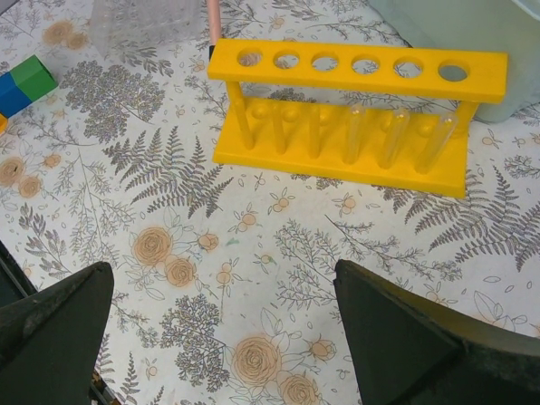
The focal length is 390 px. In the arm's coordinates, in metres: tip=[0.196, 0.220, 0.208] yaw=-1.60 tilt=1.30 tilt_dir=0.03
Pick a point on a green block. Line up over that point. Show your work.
Green block: pixel (33, 77)
Where the gripper would land: (276, 339)
Gap right in the picture ≈ -0.273 m
Gap up in the picture ≈ 0.309 m
Picture right, in the arm's axes = (cos(yaw), sin(yaw)) = (cos(-1.60), sin(-1.60)) = (-0.029, -1.000)
Picture up, in the arm's axes = (-sin(yaw), cos(yaw)) = (1.000, -0.029)
Move = gap right × picture right + gap up × picture up = -0.273 × (-0.029, -1.000) + 0.309 × (1.000, -0.029) = (0.317, 0.264) m
New position = tip + move = (0.196, 0.220) + (0.317, 0.264) = (0.513, 0.484) m
Length of the move = √(0.317² + 0.264²) = 0.413 m
Lined up before the move (within 0.02 m)? 0.413 ≥ 0.02, so no
